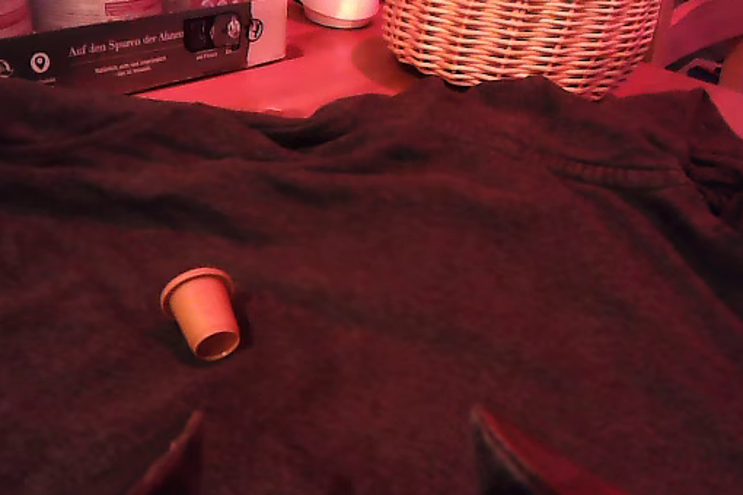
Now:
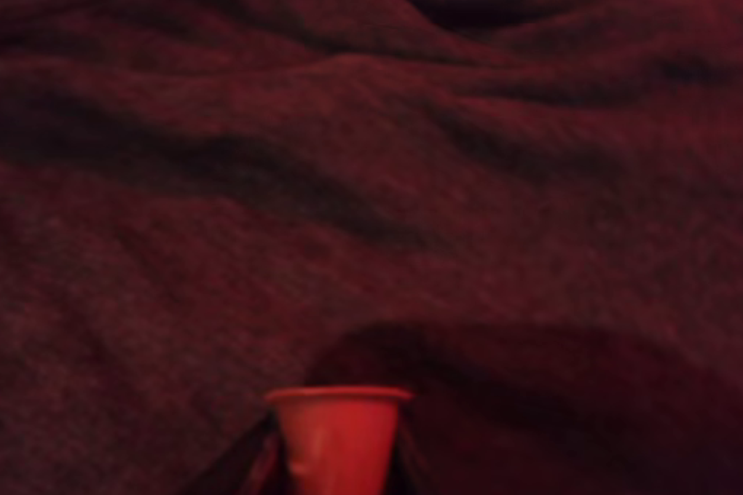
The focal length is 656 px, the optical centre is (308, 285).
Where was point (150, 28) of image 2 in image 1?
[125, 153]
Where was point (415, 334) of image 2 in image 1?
[259, 275]
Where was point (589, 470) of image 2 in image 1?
[335, 319]
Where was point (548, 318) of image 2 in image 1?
[325, 265]
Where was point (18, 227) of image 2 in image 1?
[61, 243]
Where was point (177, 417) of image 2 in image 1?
[141, 308]
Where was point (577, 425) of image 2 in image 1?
[332, 304]
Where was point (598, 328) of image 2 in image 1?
[348, 267]
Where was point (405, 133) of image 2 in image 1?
[254, 189]
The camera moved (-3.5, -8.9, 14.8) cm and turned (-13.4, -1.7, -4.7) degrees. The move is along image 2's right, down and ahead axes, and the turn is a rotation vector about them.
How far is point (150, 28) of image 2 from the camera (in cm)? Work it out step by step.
Same point in image 1: (125, 153)
Lens distortion: small
Without the rotation = (125, 153) rotated by (13.4, 1.7, 4.7) degrees = (151, -31)
Parallax in y = -31 - 28 = -59 px
Pixels from centre = -31 - 285 = -316 px
Depth = (focal length * move down - pixels from centre * move ahead) / parallax = (656 * (-8.9) - (-316) * 14.8) / (-59) = (-5838.4 - (-4676.8)) / (-59) = -1161.6 / (-59) = 19.7 cm
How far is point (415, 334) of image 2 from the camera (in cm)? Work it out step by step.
Same point in image 1: (259, 275)
Lens distortion: small
Without the rotation = (259, 275) rotated by (13.4, 1.7, 4.7) degrees = (285, 115)
Parallax in y = 115 - 334 = -219 px
Pixels from centre = 115 - 285 = -170 px
Depth = (focal length * move down - pixels from centre * move ahead) / parallax = (656 * (-8.9) - (-170) * 14.8) / (-219) = (-5838.4 - (-2516)) / (-219) = -3322.4 / (-219) = 15.2 cm
